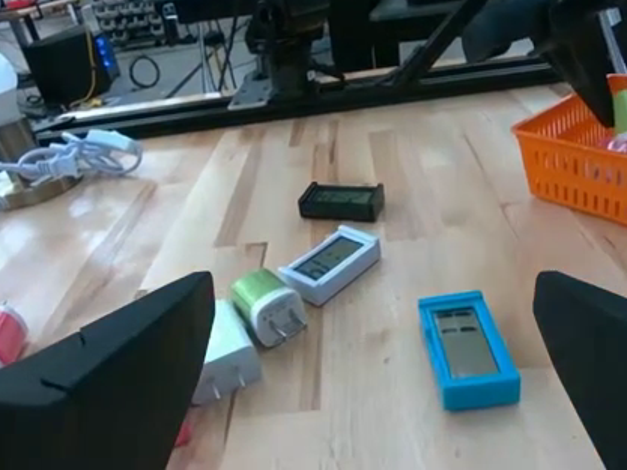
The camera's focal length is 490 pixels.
gripper centering move for the blue block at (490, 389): 5.9 cm to the right and 9.4 cm down
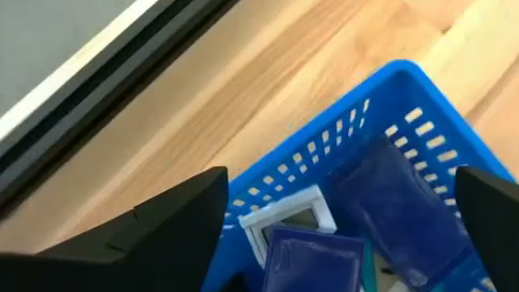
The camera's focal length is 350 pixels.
gripper centering move for the blue basket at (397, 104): 2.6 cm to the right and 1.0 cm up
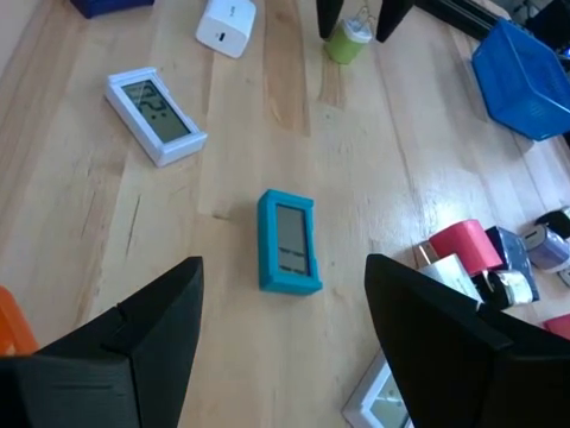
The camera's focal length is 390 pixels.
gripper centering move for the white clock at (170, 137): 6.4 cm to the left and 1.5 cm up
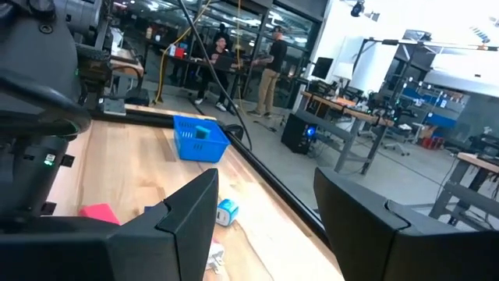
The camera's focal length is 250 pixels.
gripper centering move for the red block at (99, 211): 18.5 cm to the left and 12.8 cm down
